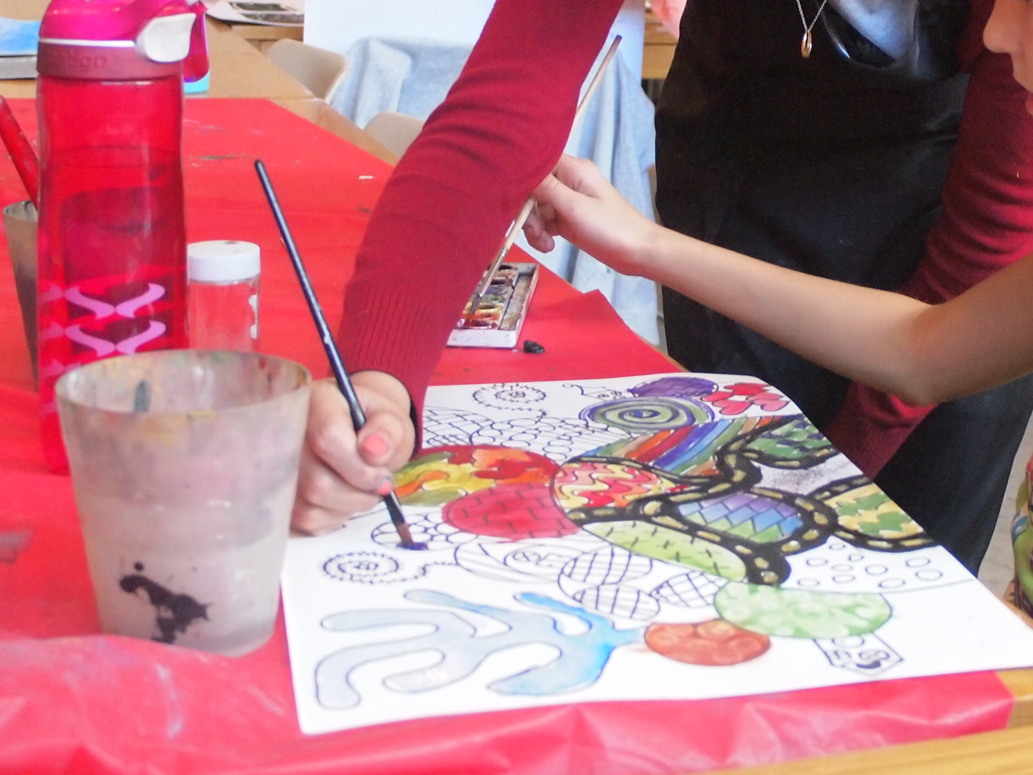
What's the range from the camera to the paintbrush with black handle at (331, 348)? About 1139 mm
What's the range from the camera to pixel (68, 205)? About 1143 mm
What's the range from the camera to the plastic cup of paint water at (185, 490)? About 957 mm
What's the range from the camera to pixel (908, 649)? About 1039 mm
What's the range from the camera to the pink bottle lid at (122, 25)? About 1146 mm
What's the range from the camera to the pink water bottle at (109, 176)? About 1146 mm
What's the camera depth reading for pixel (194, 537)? About 972 mm
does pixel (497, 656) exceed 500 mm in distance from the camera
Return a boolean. True
